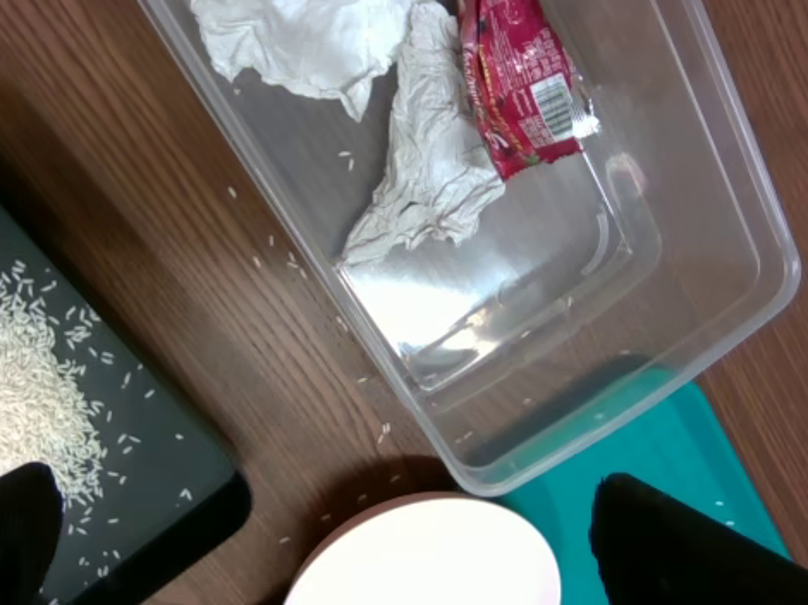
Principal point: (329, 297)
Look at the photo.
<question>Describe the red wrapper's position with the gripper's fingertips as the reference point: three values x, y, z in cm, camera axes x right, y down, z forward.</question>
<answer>(9.7, -14.8, 18.5)</answer>
